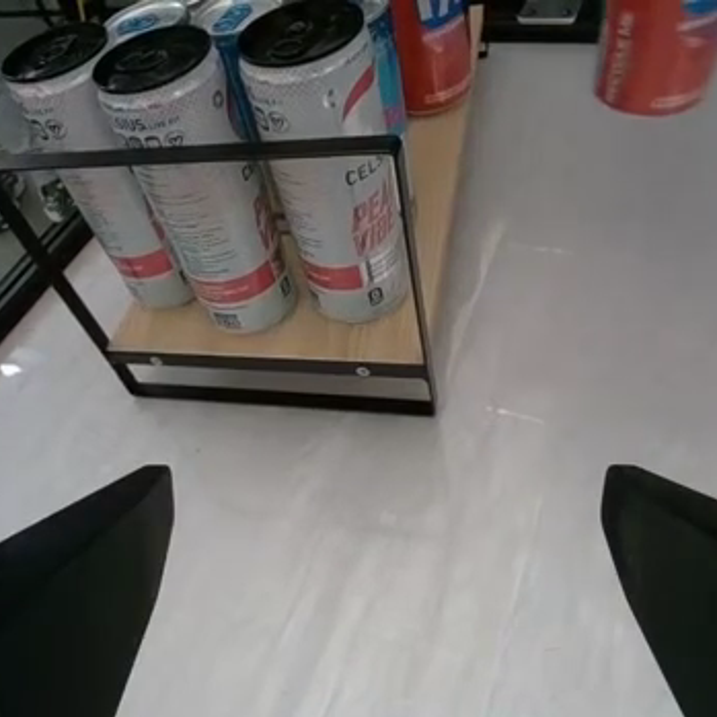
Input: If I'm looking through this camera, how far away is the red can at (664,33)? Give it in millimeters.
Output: 350 mm
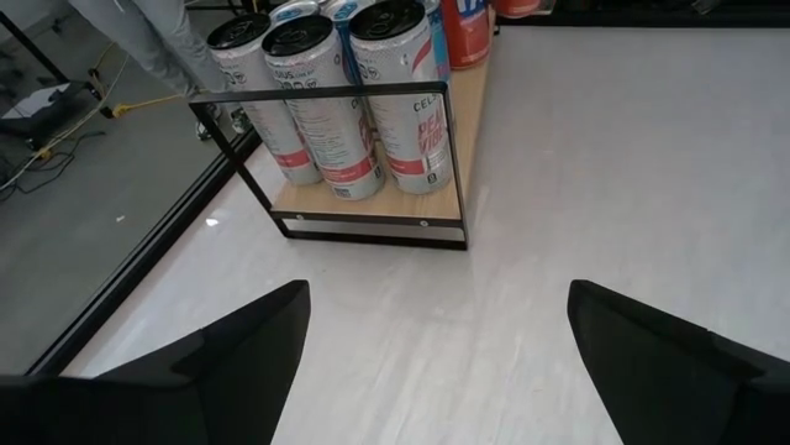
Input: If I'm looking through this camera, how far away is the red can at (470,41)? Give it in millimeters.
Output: 452 mm
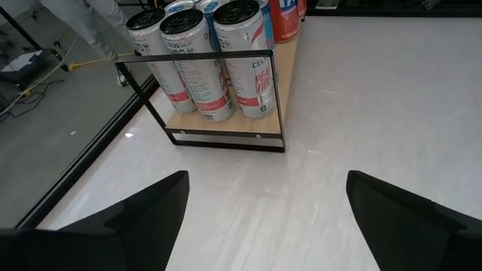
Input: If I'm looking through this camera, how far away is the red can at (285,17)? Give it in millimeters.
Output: 439 mm
